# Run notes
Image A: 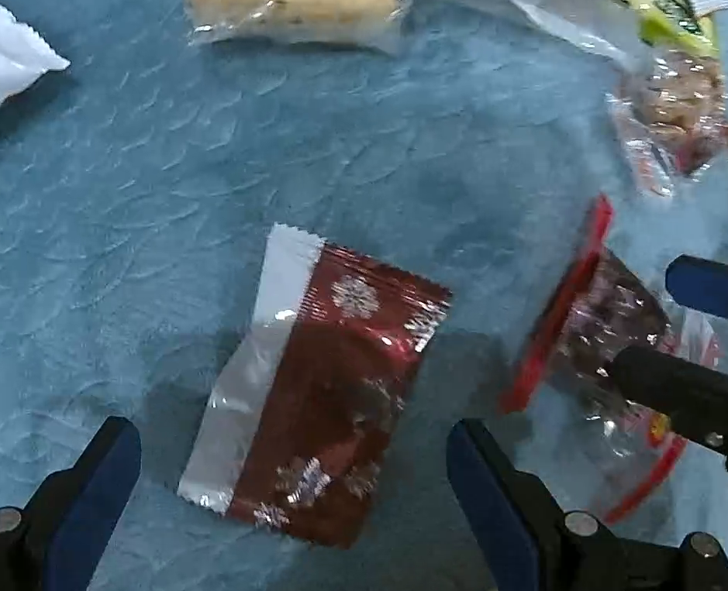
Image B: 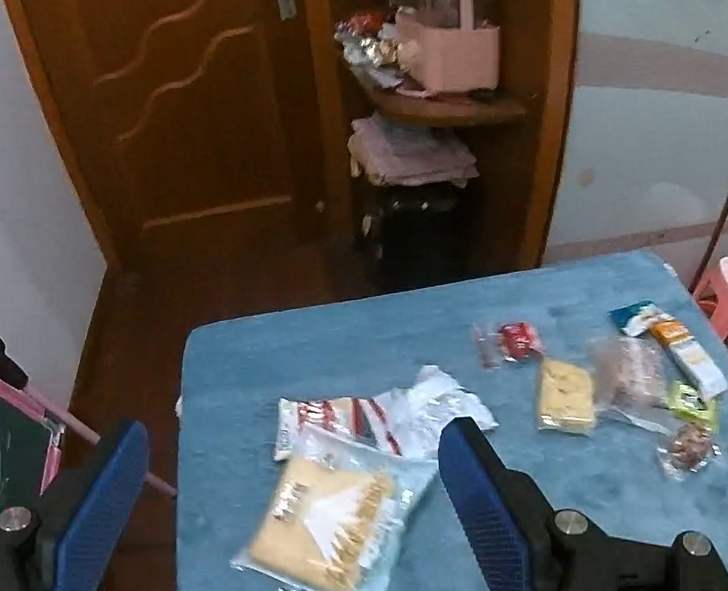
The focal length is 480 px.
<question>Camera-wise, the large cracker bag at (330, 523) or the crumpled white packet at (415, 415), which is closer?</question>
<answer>The large cracker bag</answer>
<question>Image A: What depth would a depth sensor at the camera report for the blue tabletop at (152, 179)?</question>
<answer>12.5 centimeters</answer>
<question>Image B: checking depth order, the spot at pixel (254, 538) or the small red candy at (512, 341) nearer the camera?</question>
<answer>The spot at pixel (254, 538)</answer>
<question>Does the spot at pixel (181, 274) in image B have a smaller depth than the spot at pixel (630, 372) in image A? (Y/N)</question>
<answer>N</answer>
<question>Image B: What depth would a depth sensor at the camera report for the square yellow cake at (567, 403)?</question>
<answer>42.3 centimeters</answer>
